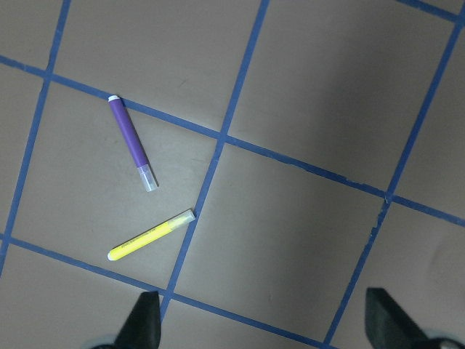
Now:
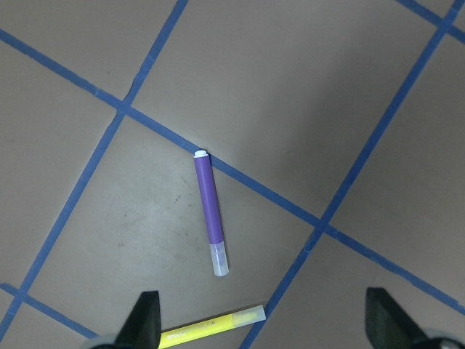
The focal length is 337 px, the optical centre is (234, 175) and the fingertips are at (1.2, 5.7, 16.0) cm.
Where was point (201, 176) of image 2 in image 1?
[117, 116]
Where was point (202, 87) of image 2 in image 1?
[103, 47]
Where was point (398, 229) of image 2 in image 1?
[283, 127]
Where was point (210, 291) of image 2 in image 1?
[146, 206]
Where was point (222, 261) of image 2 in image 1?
[150, 179]
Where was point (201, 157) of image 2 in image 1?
[113, 100]
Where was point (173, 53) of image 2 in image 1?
[74, 24]
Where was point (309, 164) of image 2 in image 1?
[200, 90]
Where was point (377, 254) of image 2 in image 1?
[271, 151]
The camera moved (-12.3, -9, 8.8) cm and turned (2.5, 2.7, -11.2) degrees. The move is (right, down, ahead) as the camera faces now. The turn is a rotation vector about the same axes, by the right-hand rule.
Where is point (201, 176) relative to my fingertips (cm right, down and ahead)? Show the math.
Same point in image 1: (117, 116)
Lens distortion: small
Corrected for the turn = (117, 116) rotated by (-2.5, -2.7, 11.2) degrees = (113, 107)
Shift in x = 113 - 201 = -88 px
Pixels from centre = 113 - 234 = -121 px
Depth = (focal length × move right - pixels from centre × move ahead) / shift = (337 × (-12.3) - (-121) × 8.8) / (-88) = (-4145.1 - (-1064.8)) / (-88) = -3080.3 / (-88) = 35.0 cm
Right of the camera = (x - centre x) × depth / focal length = (201 - 234) × 35.0 / 337 = -3.4 cm
Down from the camera = (y - centre y) × depth / focal length = (176 - 175) × 35.0 / 337 = 0.1 cm
From the fingertips = (right, down, depth) - fingertips = (-3.4, 0.1, 35.0) - (1.2, 5.7, 16.0) = (-4.6, -5.6, 19.0) cm
Between the fingers? no
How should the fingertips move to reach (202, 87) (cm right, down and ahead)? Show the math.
Same point in image 1: (103, 47)
Lens distortion: small
Corrected for the turn = (103, 47) rotated by (-2.5, -2.7, 11.2) degrees = (113, 37)
Shift in x = 113 - 202 = -89 px
Pixels from centre = 113 - 234 = -121 px
Depth = (focal length × move right - pixels from centre × move ahead) / shift = (337 × (-12.3) - (-121) × 8.8) / (-89) = (-4145.1 - (-1064.8)) / (-89) = -3080.3 / (-89) = 34.6 cm
Right of the camera = (x - centre x) × depth / focal length = (202 - 234) × 34.6 / 337 = -3.3 cm
Down from the camera = (y - centre y) × depth / focal length = (87 - 175) × 34.6 / 337 = -9.0 cm
From the fingertips = (right, down, depth) - fingertips = (-3.3, -9.0, 34.6) - (1.2, 5.7, 16.0) = (-4.5, -14.7, 18.6) cm
Between the fingers? no
